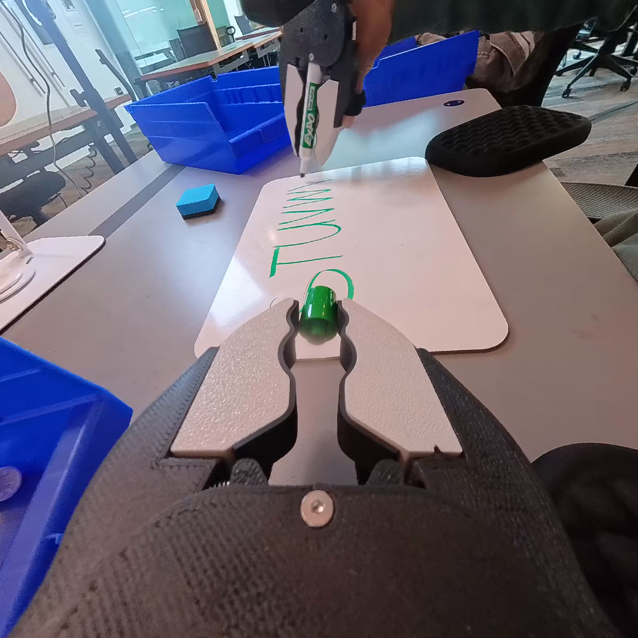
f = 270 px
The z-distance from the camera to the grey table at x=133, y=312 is 27.0 centimetres.
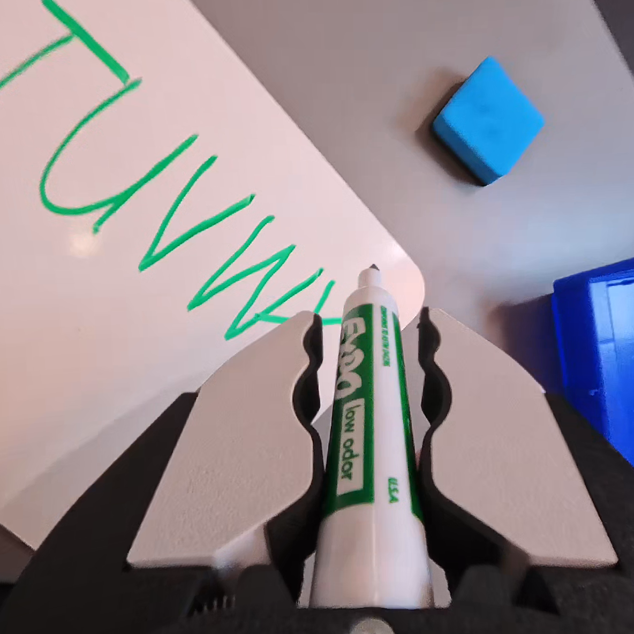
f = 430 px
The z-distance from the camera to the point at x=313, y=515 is 7.1 centimetres.
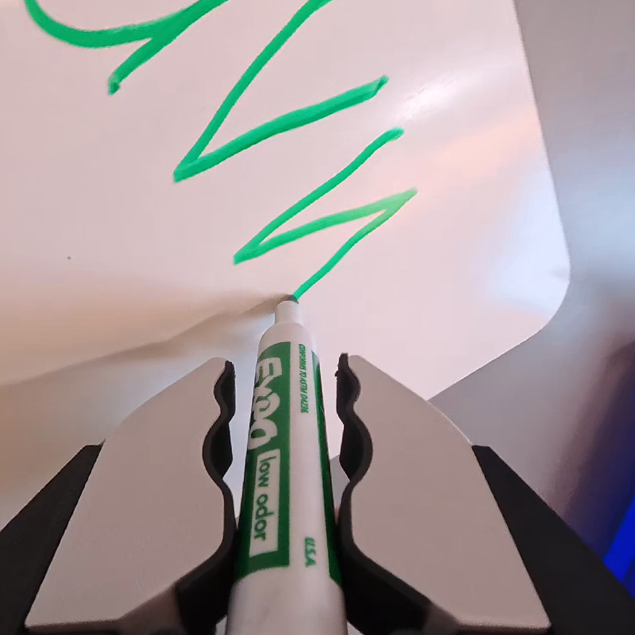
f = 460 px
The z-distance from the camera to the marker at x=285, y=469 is 8.0 centimetres.
